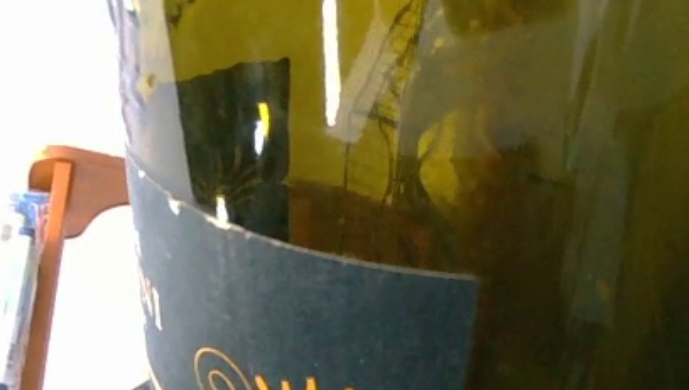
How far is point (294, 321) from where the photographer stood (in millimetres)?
60

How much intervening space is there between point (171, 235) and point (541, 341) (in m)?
0.033

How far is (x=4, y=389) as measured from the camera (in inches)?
15.10

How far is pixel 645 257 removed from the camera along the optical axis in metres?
0.057

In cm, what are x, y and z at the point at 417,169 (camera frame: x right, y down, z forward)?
(0.6, -0.2, 5.5)

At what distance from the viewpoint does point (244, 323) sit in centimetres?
6.2

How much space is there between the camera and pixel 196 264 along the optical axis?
64 millimetres

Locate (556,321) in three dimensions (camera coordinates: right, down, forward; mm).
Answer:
(17, 10, 58)

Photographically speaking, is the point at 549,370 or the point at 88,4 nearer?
the point at 549,370

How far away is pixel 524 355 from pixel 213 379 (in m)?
0.028

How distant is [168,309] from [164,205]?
1.0cm

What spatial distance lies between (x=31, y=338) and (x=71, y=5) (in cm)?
35.8

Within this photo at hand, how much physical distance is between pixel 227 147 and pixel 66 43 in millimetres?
663

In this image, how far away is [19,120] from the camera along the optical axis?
0.656 m

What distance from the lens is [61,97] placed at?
66.9cm

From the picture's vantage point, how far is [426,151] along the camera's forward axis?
5.5 cm

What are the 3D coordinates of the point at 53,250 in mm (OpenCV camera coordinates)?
(-172, 35, 457)

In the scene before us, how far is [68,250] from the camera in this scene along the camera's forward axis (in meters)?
0.568

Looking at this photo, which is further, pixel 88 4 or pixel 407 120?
pixel 88 4
